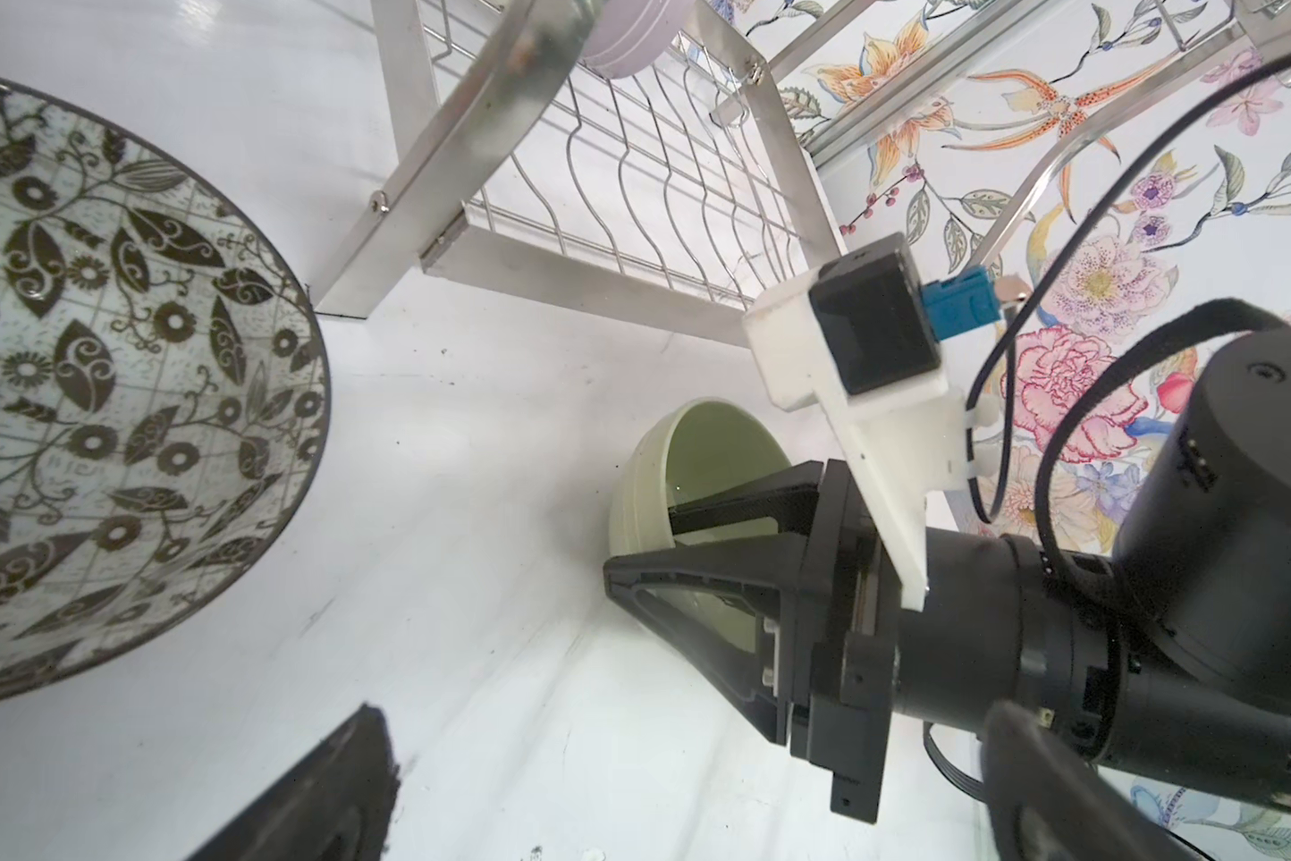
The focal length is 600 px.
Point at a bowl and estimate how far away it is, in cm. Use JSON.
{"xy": [87, 367], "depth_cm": 15.5}
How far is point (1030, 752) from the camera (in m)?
0.084
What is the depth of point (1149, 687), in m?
0.160
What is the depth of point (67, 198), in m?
0.143
